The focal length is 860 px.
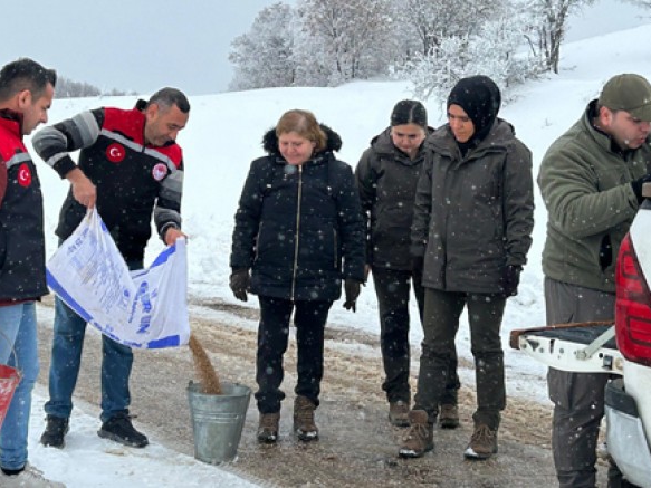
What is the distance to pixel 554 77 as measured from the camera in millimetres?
26604

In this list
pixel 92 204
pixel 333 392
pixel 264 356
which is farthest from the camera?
pixel 333 392

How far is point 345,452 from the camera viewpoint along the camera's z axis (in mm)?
5205

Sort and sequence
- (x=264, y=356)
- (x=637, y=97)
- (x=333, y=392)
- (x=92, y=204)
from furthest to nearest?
(x=333, y=392) → (x=264, y=356) → (x=92, y=204) → (x=637, y=97)

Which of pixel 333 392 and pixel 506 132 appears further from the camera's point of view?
pixel 333 392

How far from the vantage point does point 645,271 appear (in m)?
2.70

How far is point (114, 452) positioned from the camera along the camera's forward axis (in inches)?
193

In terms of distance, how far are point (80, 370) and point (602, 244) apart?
4.44 m

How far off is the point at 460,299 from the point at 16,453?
106 inches

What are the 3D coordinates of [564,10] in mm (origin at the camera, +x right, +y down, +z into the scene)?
(8473, -8287, 30763)

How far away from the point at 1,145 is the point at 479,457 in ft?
10.5

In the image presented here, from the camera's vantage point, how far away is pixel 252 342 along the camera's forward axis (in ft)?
26.1

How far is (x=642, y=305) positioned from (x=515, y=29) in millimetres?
23996

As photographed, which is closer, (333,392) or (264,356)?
(264,356)

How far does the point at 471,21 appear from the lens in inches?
1725

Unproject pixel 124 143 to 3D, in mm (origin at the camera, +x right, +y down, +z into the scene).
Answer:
(-1186, -593, 5001)

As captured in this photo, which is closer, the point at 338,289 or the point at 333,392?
the point at 338,289

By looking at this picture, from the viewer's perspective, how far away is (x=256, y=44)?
56543 mm

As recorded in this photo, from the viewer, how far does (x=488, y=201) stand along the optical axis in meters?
4.98

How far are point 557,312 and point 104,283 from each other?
232cm

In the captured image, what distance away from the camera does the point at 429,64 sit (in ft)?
80.8

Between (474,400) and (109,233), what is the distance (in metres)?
3.00

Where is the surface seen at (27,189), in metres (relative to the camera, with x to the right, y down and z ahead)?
(-1.36, -0.25, 3.84)
